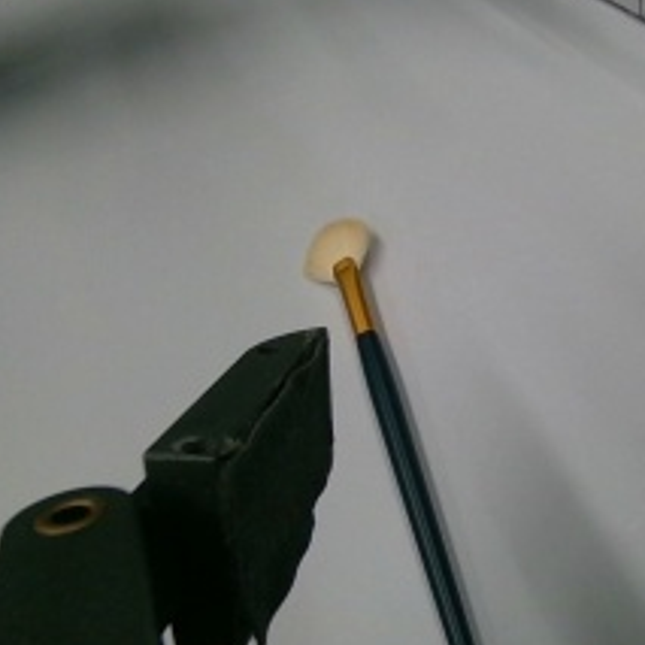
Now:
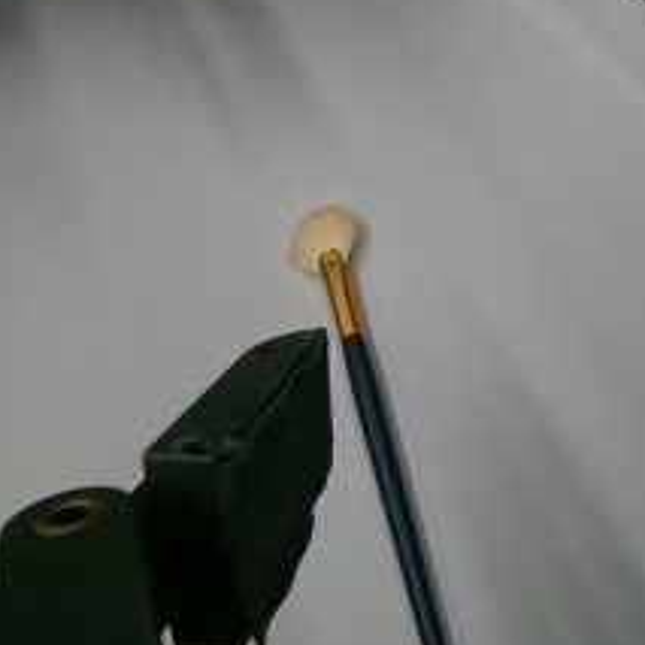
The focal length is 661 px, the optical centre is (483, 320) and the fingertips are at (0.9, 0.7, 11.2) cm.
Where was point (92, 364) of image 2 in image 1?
[114, 383]
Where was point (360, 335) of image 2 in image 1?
[377, 341]
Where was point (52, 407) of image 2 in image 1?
[75, 425]
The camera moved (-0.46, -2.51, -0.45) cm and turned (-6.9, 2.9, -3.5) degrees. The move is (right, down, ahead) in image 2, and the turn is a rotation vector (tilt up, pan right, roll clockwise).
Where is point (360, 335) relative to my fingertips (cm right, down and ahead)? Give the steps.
Same point in image 1: (377, 341)
Lens distortion: small
Corrected for the turn = (377, 341) rotated by (6.9, -2.9, 3.5) degrees = (343, 253)
Shift in y = 253 - 335 = -82 px
Pixels from centre = 253 - 320 = -67 px
Depth = (focal length × move down - pixels from centre × move ahead) / shift = (661 × (-2.51) - (-67) × (-0.45)) / (-82) = (-1659.11 - 30.15) / (-82) = -1689.26 / (-82) = 20.6 cm
Right of the camera = (x - centre x) × depth / focal length = (360 - 483) × 20.6 / 661 = -3.8 cm
Down from the camera = (y - centre y) × depth / focal length = (335 - 320) × 20.6 / 661 = 0.5 cm
From the fingertips = (right, down, depth) - fingertips = (-3.8, 0.5, 20.6) - (0.9, 0.7, 11.2) = (-4.7, -0.2, 9.4) cm
Between the fingers? no
